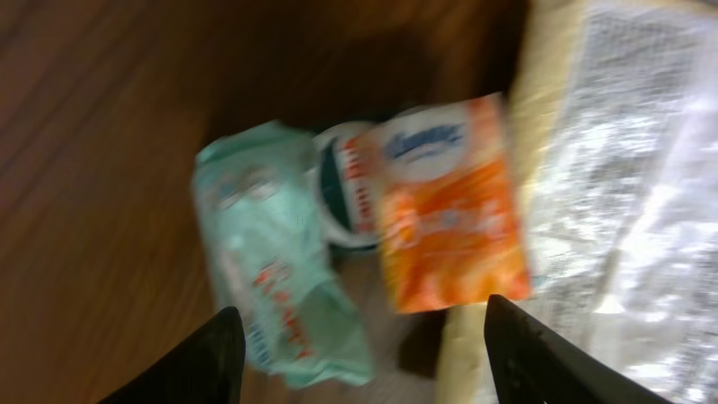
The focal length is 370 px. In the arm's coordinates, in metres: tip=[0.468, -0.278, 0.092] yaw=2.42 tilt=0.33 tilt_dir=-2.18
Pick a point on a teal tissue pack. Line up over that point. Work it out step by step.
Teal tissue pack: at (273, 279)
Going straight down, the gripper lands at: (364, 248)
Offset right in the picture: about -0.037 m
Offset up in the picture: about -0.005 m
Picture right, in the arm's axes = (cos(yaw), sin(yaw)) = (cos(2.42), sin(2.42)) = (-0.751, 0.661)
Picture up, in the arm's axes = (-sin(yaw), cos(yaw)) = (-0.661, -0.751)
Move = offset right * picture right + offset up * picture up = -0.037 * (-0.751, 0.661) + (-0.005) * (-0.661, -0.751) = (0.031, -0.021) m
Target = tip + move = (0.468, -0.278) + (0.031, -0.021) = (0.499, -0.299) m
Length of the move = sqrt(0.031^2 + (-0.021)^2) = 0.037 m
Lined up to begin with (within 0.02 m)? 0.037 >= 0.02, so no
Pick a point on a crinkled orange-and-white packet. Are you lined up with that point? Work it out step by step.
Crinkled orange-and-white packet: at (447, 220)
Going straight down, the gripper lands at: (364, 248)
Offset right in the picture: about 0.031 m
Offset up in the picture: about 0.024 m
Picture right, in the arm's axes = (cos(yaw), sin(yaw)) = (cos(2.42), sin(2.42)) = (-0.751, 0.661)
Picture up, in the arm's axes = (-sin(yaw), cos(yaw)) = (-0.661, -0.751)
Move = offset right * picture right + offset up * picture up = 0.031 * (-0.751, 0.661) + 0.024 * (-0.661, -0.751) = (-0.039, 0.002) m
Target = tip + move = (0.468, -0.278) + (-0.039, 0.002) = (0.429, -0.276) m
Length of the move = sqrt((-0.039)^2 + 0.002^2) = 0.039 m
Lined up (within 0.02 m)? 0.039 >= 0.02, so no
